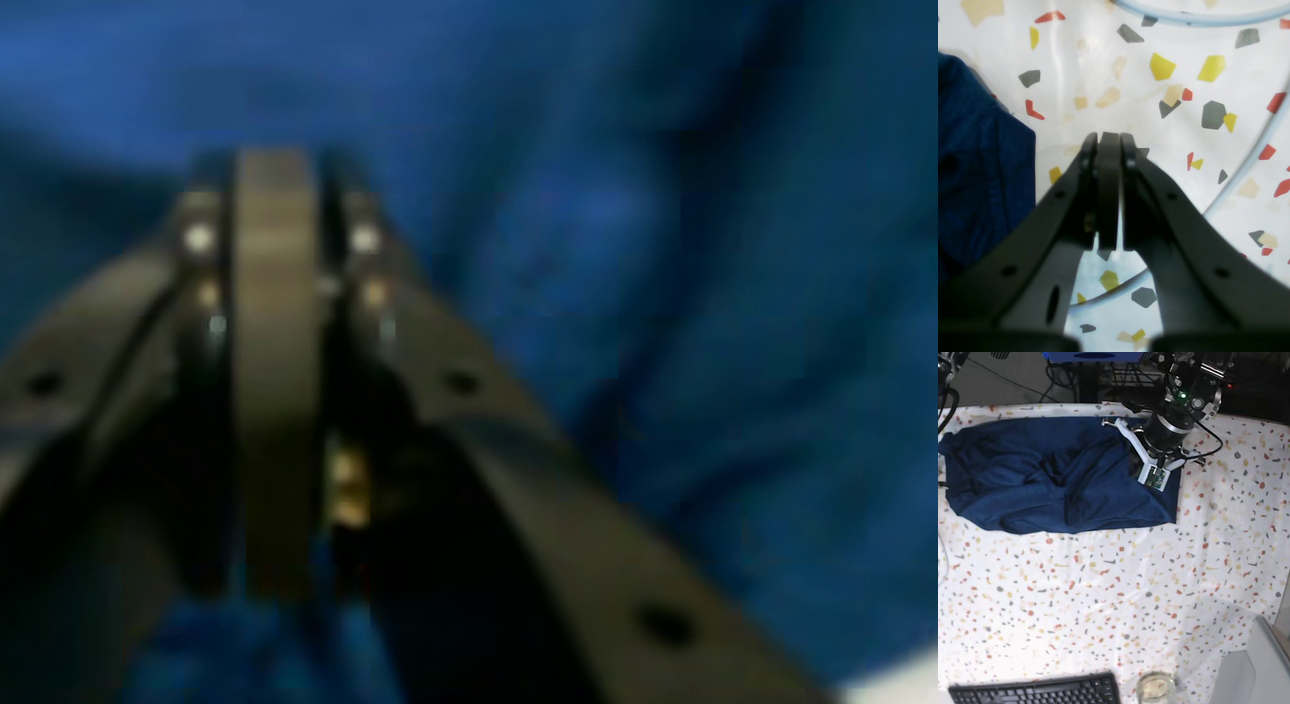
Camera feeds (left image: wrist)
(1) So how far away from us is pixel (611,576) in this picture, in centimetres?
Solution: 7cm
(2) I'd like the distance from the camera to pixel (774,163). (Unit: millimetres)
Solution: 170mm
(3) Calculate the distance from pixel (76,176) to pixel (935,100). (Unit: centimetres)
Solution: 13cm
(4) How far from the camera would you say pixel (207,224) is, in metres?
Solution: 0.11m
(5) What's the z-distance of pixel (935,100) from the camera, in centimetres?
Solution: 18cm
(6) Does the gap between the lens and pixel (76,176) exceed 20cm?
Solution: no
